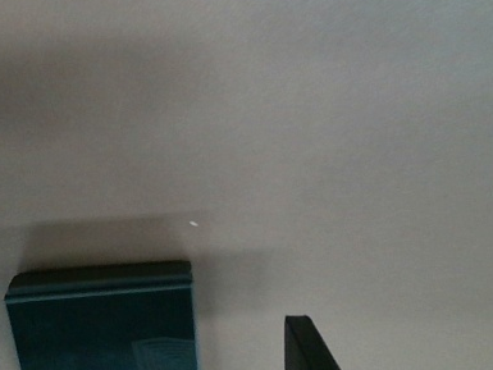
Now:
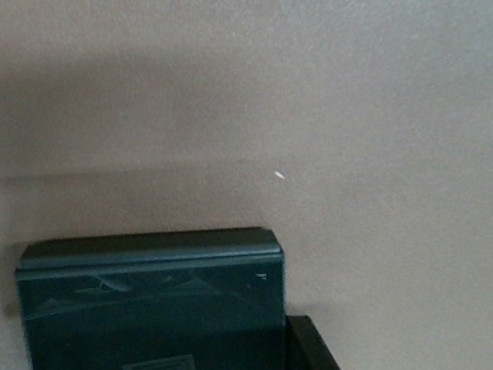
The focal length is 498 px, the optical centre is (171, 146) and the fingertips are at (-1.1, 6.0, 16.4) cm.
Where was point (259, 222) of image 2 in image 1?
[182, 256]
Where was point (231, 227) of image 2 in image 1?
[160, 260]
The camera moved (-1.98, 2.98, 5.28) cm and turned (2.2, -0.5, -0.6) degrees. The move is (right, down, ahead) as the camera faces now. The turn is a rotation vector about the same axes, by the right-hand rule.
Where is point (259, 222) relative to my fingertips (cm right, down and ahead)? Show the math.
Match in image 1: (182, 256)
Lens distortion: small
With the camera's turn undone = (182, 256) rotated by (-2.2, 0.5, 0.6) degrees = (185, 276)
Parallax in x = 185 - 259 = -74 px
Pixels from centre = 185 - 171 = 14 px
Depth = (focal length · move right - pixels from centre · move ahead) / parallax = (498 · (-1.98) - 14 · 5.28) / (-74) = (-986.04 - 73.92) / (-74) = -1059.96 / (-74) = 14.3 cm
Right of the camera = (x - centre x) · depth / focal length = (259 - 171) · 14.3 / 498 = 2.5 cm
Down from the camera = (y - centre y) · depth / focal length = (222 - 146) · 14.3 / 498 = 2.2 cm
From the fingertips = (right, down, depth) - fingertips = (2.5, 2.2, 14.3) - (-1.1, 6.0, 16.4) = (3.6, -3.8, -2.1) cm
Between the fingers? no
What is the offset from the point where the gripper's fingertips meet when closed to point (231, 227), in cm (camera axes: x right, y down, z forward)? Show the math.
Match in image 1: (160, 260)
Lens distortion: small
With the camera's turn undone = (160, 260) rotated by (-2.2, 0.5, 0.6) degrees = (163, 280)
Parallax in x = 163 - 231 = -68 px
Pixels from centre = 163 - 171 = -8 px
Depth = (focal length · move right - pixels from centre · move ahead) / parallax = (498 · (-1.98) - (-8) · 5.28) / (-68) = (-986.04 - (-42.24)) / (-68) = -943.8 / (-68) = 13.9 cm
Right of the camera = (x - centre x) · depth / focal length = (231 - 171) · 13.9 / 498 = 1.7 cm
Down from the camera = (y - centre y) · depth / focal length = (227 - 146) · 13.9 / 498 = 2.3 cm
From the fingertips = (right, down, depth) - fingertips = (1.7, 2.3, 13.9) - (-1.1, 6.0, 16.4) = (2.8, -3.7, -2.5) cm
Between the fingers? no
